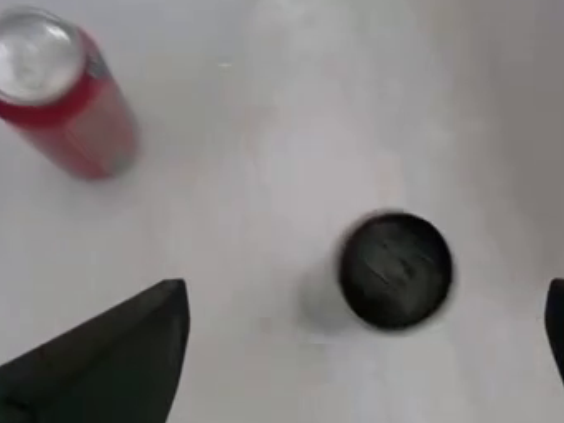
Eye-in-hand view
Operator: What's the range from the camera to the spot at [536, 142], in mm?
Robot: 420mm.
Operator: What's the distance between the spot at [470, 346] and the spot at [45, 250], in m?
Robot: 0.311m.
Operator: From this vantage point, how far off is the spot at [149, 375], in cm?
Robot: 8.7cm.
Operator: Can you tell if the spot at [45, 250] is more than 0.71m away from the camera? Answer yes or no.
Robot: No.
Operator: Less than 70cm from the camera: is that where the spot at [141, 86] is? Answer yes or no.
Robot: Yes.
